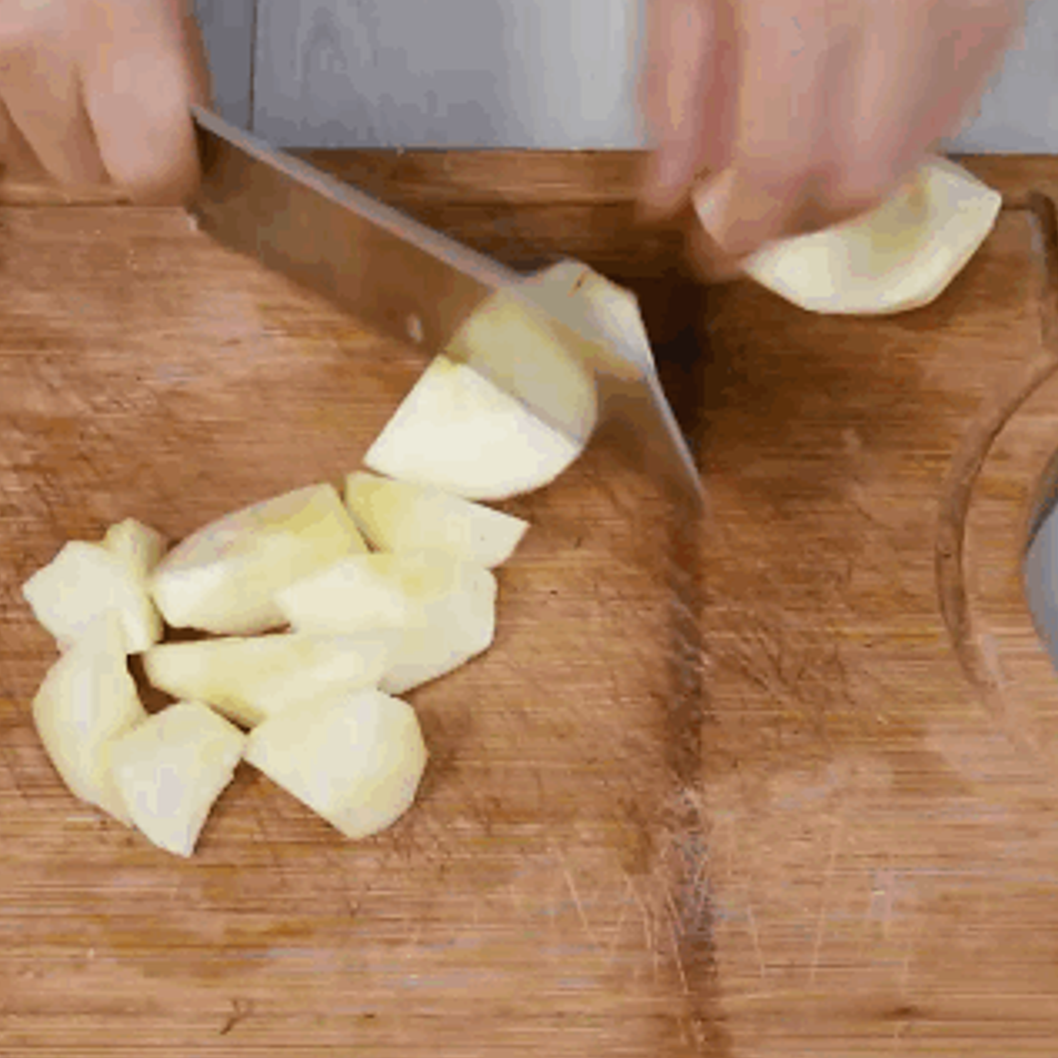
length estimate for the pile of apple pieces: 12 cm
